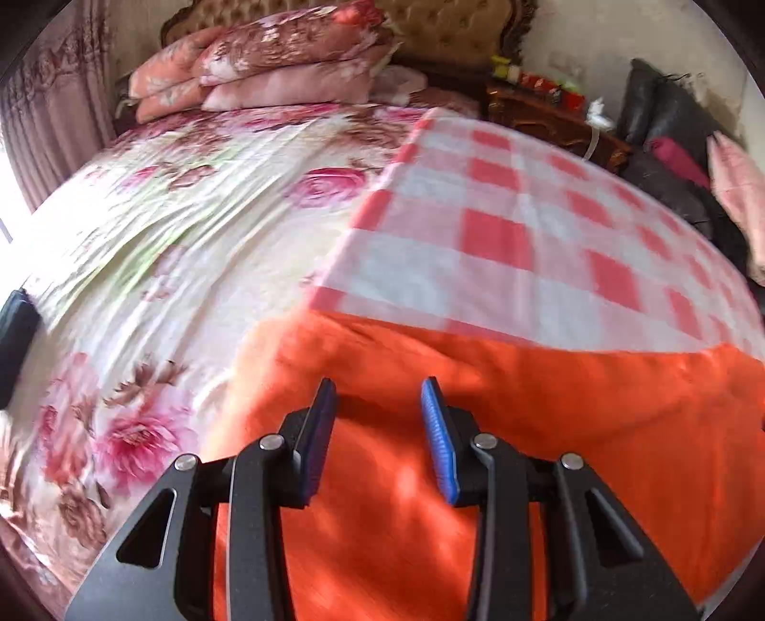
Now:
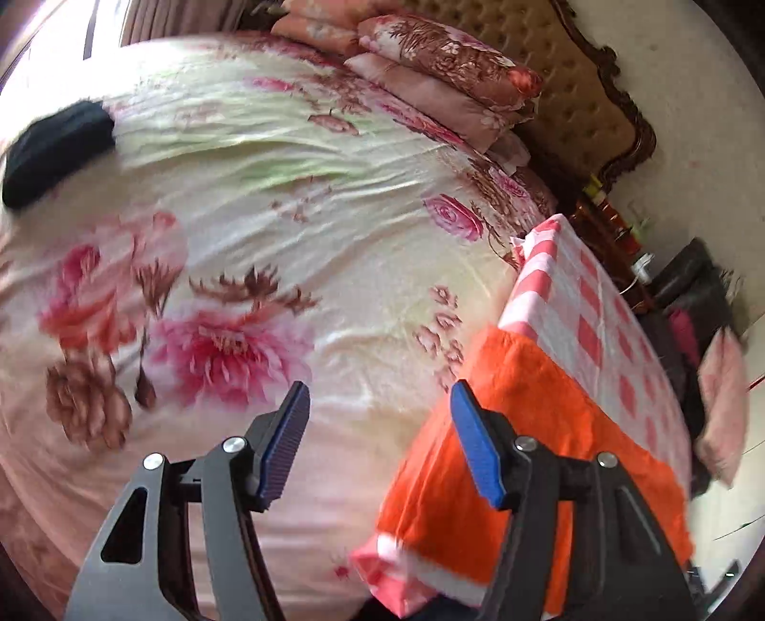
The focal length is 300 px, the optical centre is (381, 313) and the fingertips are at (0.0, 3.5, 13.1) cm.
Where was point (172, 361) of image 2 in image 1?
[108, 467]
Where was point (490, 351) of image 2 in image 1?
[250, 362]
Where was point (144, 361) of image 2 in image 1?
[96, 474]
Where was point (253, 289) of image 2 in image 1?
[140, 381]
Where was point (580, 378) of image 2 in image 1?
[465, 311]
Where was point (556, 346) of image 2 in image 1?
[393, 289]
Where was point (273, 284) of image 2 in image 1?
[151, 369]
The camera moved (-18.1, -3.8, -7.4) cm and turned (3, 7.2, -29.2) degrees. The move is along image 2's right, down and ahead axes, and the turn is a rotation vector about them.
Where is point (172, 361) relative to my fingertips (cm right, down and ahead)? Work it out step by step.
Same point in image 1: (108, 467)
Lens distortion: too large to triangulate
Depth: about 21.1 cm
Right of the camera: about -18.2 cm
Down from the camera: about 4.2 cm
Offset = (right, down, depth) - fingertips = (-18.2, 4.2, 21.1) - (0.0, 3.5, 13.1) = (-18.2, 0.7, 8.0) cm
Between the fingers? no
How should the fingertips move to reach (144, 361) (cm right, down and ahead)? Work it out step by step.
Same point in image 1: (96, 474)
Lens distortion: too large to triangulate
Depth: about 19.6 cm
Right of the camera: about -20.6 cm
Down from the camera: about 4.2 cm
Offset = (right, down, depth) - fingertips = (-20.6, 4.2, 19.6) - (0.0, 3.5, 13.1) = (-20.6, 0.7, 6.5) cm
Between the fingers? no
